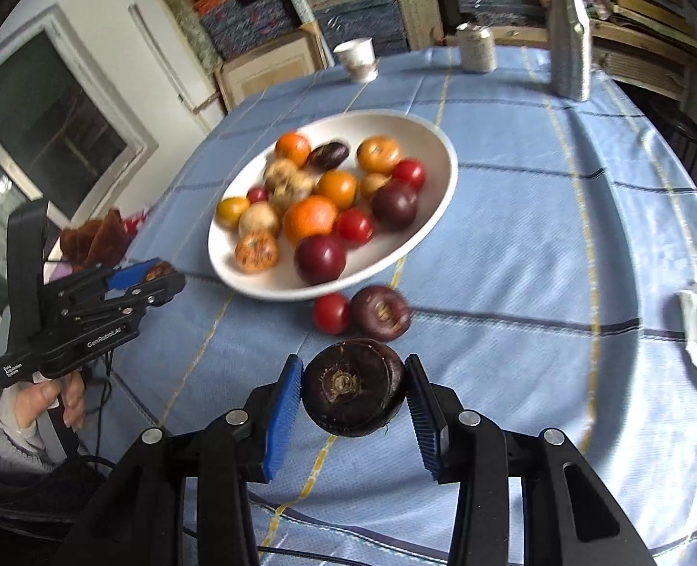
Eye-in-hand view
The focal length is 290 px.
sensor-to-point at x=528, y=63 distance ... 37.2cm.
the point at x=435, y=510 distance from viewpoint ... 12.4cm.
line length the point at x=528, y=63 to the point at x=353, y=172 ... 47.2cm.
far object the point at x=353, y=172 vs the point at x=332, y=289 ... The point at x=353, y=172.
measured depth of the point at x=285, y=505 ... 13.9cm.
the point at x=285, y=505 / the point at x=409, y=315 distance ... 15.1cm.
depth reading for the point at x=201, y=395 ... 22.5cm.
sensor-to-point at x=409, y=315 distance ... 19.7cm.
